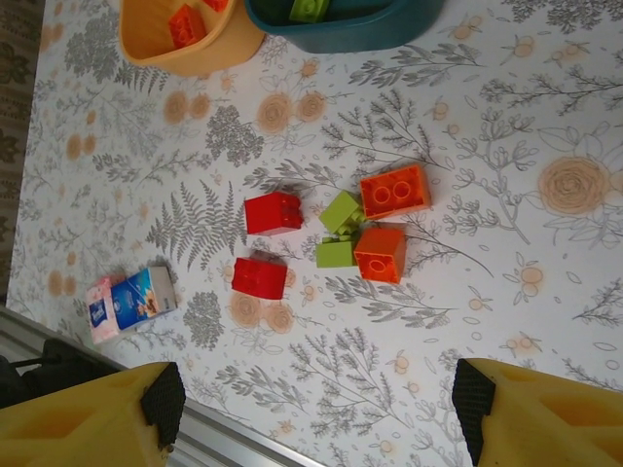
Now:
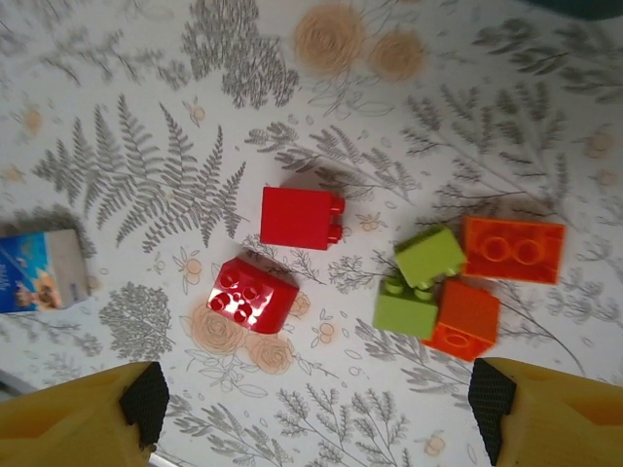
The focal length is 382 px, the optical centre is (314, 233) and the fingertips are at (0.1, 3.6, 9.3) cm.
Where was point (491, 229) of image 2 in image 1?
[374, 183]
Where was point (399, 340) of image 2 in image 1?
[355, 284]
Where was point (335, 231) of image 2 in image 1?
[288, 215]
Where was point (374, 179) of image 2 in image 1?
[314, 181]
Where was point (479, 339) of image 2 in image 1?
[385, 255]
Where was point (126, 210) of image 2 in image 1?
[190, 247]
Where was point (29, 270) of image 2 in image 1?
[142, 291]
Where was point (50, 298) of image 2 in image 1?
[152, 306]
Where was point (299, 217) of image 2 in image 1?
[264, 212]
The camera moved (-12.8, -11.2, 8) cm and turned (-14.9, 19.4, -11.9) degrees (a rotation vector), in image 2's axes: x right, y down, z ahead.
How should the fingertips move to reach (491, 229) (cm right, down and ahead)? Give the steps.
In image 1: (374, 183)
Lens distortion: small
Corrected for the turn = (374, 183) rotated by (14.9, -19.4, 11.9) degrees = (264, 77)
Parallax in x = 264 - 491 = -227 px
Pixels from centre = 264 - 314 = -50 px
Depth = (focal length * move right - pixels from centre * move ahead) / parallax = (382 * (-12.8) - (-50) * 8) / (-227) = (-4889.6 - (-400)) / (-227) = -4489.6 / (-227) = 19.8 cm
Right of the camera = (x - centre x) * depth / focal length = (491 - 314) * 19.8 / 382 = 9.2 cm
Down from the camera = (y - centre y) * depth / focal length = (229 - 233) * 19.8 / 382 = -0.2 cm
From the fingertips = (right, down, depth) - fingertips = (9.2, -0.2, 19.8) - (0.1, 3.6, 9.3) = (9.1, -3.8, 10.5) cm
Between the fingers? no
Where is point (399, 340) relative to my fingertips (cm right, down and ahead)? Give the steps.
In image 1: (355, 284)
Lens distortion: small
Corrected for the turn = (355, 284) rotated by (14.9, -19.4, 11.9) degrees = (223, 178)
Parallax in x = 223 - 399 = -176 px
Pixels from centre = 223 - 314 = -91 px
Depth = (focal length * move right - pixels from centre * move ahead) / parallax = (382 * (-12.8) - (-91) * 8) / (-176) = (-4889.6 - (-728)) / (-176) = -4161.6 / (-176) = 23.6 cm
Right of the camera = (x - centre x) * depth / focal length = (399 - 314) * 23.6 / 382 = 5.3 cm
Down from the camera = (y - centre y) * depth / focal length = (340 - 233) * 23.6 / 382 = 6.6 cm
From the fingertips = (right, down, depth) - fingertips = (5.3, 6.6, 23.6) - (0.1, 3.6, 9.3) = (5.2, 3.0, 14.3) cm
Between the fingers? no
